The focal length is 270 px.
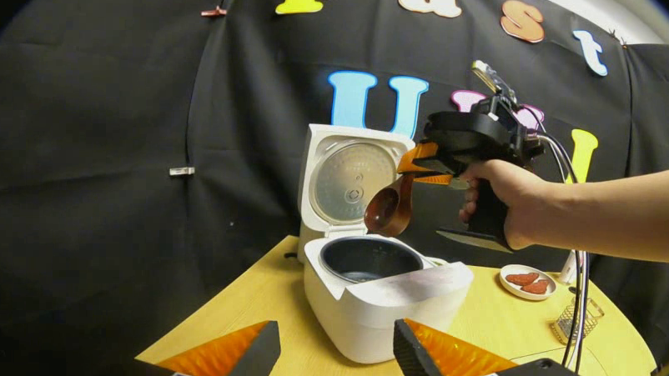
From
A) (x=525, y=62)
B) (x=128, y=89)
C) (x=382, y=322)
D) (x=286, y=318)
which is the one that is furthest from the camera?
(x=525, y=62)

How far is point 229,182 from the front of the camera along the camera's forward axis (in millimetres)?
915

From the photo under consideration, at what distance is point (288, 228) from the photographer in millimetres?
957

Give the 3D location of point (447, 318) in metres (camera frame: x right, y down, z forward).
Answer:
(0.190, 0.245, 0.366)

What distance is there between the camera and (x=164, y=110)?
0.73 meters

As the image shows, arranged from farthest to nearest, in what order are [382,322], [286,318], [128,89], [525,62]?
[525,62] → [128,89] → [286,318] → [382,322]

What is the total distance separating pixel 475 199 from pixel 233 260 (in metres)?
0.95

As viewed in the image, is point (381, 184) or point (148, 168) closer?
point (381, 184)

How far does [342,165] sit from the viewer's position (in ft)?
1.73

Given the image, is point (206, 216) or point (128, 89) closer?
point (128, 89)

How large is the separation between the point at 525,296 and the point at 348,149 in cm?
65.0

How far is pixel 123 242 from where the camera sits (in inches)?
24.68

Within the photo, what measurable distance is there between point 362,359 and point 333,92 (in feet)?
2.78

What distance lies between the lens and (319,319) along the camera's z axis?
0.43 metres

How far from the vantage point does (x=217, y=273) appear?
0.95 metres

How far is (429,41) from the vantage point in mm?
766

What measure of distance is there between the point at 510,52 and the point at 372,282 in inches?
38.46

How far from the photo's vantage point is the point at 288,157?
0.89 metres

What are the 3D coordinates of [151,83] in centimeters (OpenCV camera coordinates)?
(-58.5, -39.2, 64.8)

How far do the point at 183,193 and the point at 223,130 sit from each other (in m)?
0.30

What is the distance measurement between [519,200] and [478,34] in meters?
0.91

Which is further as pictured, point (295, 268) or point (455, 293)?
point (295, 268)

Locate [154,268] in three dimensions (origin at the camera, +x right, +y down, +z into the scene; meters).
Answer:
(-0.635, 0.309, 0.745)
